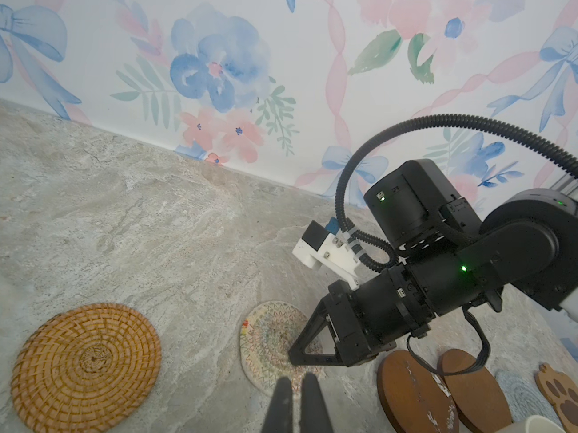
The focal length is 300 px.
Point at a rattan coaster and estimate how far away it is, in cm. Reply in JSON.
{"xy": [86, 367], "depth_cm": 25.5}
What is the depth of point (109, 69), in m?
0.444
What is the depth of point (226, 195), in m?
0.488
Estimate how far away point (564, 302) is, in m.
0.199
